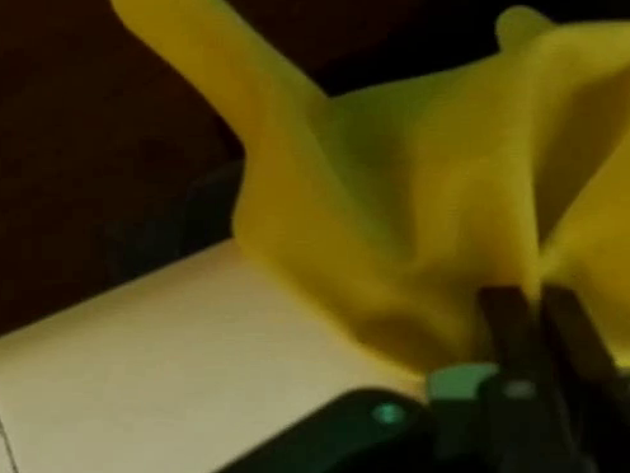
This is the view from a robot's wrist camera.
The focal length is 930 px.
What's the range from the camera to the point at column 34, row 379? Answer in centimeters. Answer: About 18 centimeters from the camera.
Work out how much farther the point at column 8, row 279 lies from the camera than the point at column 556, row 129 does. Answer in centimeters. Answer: Roughly 92 centimeters.
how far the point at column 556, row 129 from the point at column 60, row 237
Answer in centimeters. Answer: approx 98 centimeters
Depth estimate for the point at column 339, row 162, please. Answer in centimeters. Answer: The camera is 19 centimeters from the point at column 339, row 162.
